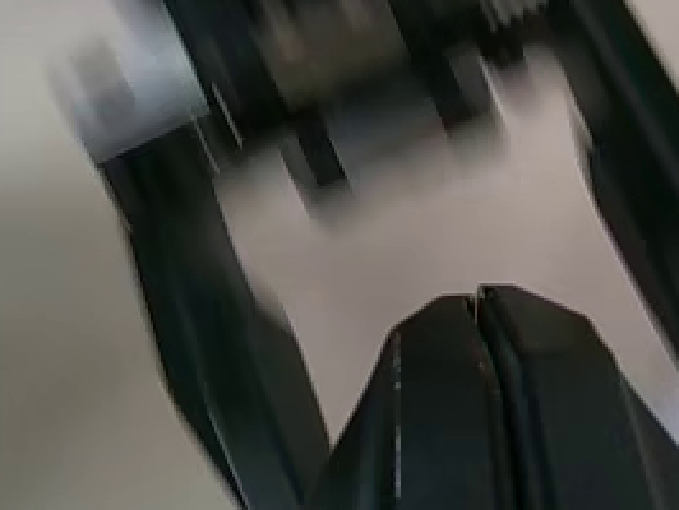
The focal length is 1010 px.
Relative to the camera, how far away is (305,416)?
13.5cm

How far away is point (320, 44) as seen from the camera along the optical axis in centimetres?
14.2

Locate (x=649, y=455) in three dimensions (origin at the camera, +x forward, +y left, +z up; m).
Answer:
(0.068, -0.022, -0.014)

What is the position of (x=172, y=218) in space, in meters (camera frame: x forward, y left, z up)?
(0.140, 0.022, 0.005)

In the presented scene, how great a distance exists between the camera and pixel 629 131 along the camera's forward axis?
0.136m

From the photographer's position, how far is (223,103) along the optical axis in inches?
5.72

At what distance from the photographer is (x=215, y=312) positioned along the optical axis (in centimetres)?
13.4

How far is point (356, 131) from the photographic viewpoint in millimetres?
154

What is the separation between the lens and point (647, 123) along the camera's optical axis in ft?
0.441

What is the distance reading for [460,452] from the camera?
68mm

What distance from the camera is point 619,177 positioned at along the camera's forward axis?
0.137 m

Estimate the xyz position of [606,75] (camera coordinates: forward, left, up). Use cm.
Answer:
(13.8, -3.7, 2.5)
